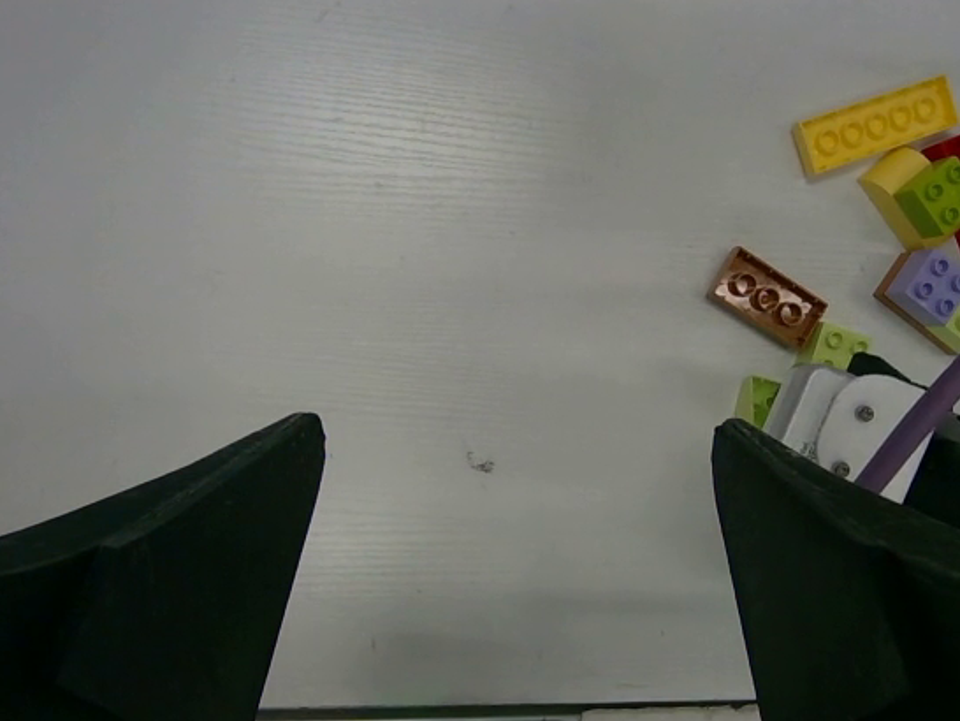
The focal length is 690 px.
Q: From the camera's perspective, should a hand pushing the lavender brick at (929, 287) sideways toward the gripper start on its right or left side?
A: right
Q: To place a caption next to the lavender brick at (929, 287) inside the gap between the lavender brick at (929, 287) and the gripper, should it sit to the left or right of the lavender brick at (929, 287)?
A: left
